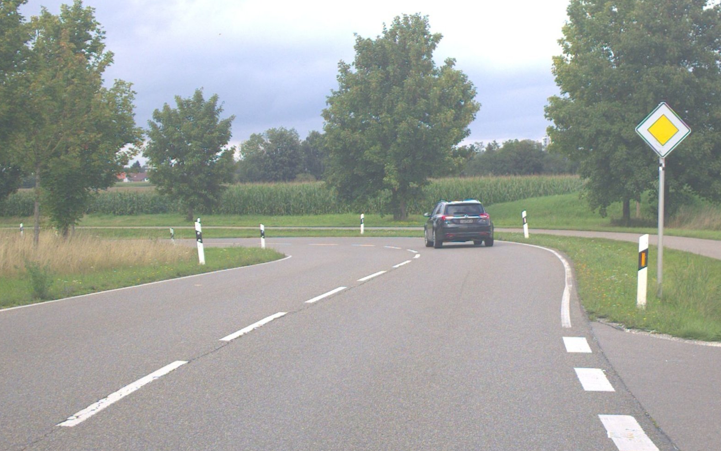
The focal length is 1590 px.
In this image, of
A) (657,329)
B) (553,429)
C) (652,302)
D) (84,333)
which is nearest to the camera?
(553,429)

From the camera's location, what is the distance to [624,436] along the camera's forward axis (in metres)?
10.2

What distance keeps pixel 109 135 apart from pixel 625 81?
29.9m

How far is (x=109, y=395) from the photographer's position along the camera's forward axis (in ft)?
38.0

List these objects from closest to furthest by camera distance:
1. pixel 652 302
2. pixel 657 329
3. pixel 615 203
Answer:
pixel 657 329 < pixel 652 302 < pixel 615 203

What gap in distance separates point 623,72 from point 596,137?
2.91 meters

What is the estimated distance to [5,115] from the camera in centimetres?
3291

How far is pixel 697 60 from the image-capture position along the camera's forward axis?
66.1m

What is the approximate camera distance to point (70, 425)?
9.97 metres

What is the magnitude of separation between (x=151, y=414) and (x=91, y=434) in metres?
0.92

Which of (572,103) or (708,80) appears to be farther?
(572,103)

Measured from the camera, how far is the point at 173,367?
13349mm

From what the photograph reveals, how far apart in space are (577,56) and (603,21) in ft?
6.97

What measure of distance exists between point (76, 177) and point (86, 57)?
22.4 ft

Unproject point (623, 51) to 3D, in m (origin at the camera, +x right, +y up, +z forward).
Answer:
(11.54, 7.57, 69.58)

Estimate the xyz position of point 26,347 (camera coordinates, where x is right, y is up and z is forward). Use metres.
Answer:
(-3.14, -1.14, 14.93)

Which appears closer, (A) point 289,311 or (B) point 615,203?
(A) point 289,311

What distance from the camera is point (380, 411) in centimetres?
1102

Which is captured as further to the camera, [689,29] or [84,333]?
[689,29]

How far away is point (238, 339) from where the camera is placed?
1603 cm

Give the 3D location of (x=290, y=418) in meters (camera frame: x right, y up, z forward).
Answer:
(-0.47, -1.29, 10.74)

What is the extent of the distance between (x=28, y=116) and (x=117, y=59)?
1486cm

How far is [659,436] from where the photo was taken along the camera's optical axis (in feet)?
33.4
